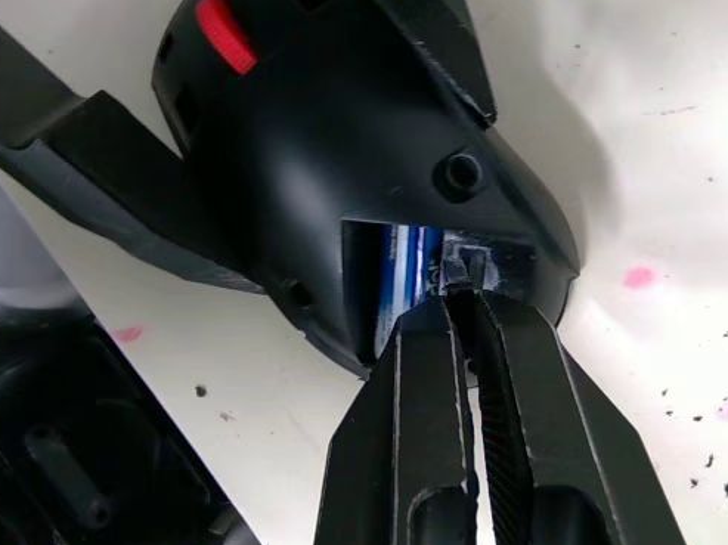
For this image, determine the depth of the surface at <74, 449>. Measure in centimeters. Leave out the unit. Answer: 28.7
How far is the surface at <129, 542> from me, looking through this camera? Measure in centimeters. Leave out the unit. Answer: 29.2
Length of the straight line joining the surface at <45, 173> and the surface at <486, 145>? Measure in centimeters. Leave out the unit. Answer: 7.8
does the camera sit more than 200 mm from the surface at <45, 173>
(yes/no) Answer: no
